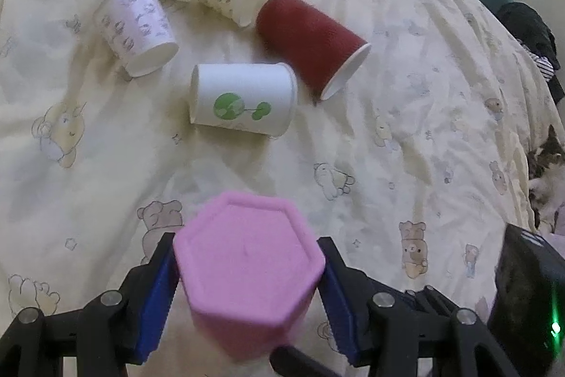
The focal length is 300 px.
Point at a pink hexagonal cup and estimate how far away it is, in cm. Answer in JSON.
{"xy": [247, 277], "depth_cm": 8.6}
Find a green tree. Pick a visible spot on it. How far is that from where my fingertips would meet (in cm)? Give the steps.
Where the fingertips would meet: pixel (246, 244), depth ≈ 13.1 cm
Green tree: pixel (237, 103), depth ≈ 23.5 cm
Forward = object depth - fingertip depth = 23.5 - 13.1 = 10.4 cm
Right of the fingertips ≈ -0.7 cm
Down from the fingertips ≈ -8.6 cm
Distance = √(forward² + right² + down²) = √(10.4² + (-0.7)² + (-8.6)²) = 13.5 cm
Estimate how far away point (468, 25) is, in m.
0.528
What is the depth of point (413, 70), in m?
0.412
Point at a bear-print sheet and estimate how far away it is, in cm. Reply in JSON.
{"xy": [4, 127], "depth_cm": 18.3}
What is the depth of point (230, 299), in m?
0.083
